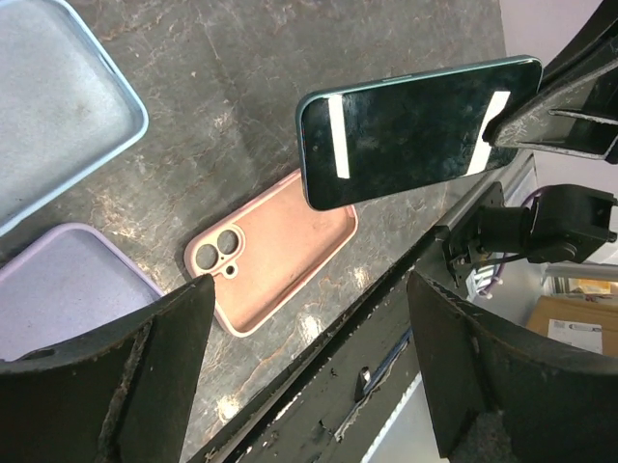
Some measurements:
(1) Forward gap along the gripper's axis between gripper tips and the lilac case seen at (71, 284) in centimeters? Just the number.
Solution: 1.9
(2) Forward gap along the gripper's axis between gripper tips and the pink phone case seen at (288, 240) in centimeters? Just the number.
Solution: 9.9
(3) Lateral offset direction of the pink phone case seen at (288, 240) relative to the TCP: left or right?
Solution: left
